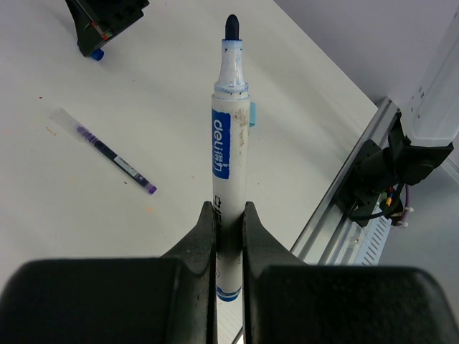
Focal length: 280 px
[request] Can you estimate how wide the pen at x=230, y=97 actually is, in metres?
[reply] For the pen at x=230, y=97, the width is 0.014 m.
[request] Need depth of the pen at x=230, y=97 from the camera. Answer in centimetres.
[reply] The distance between the lens and the pen at x=230, y=97 is 9.7 cm.
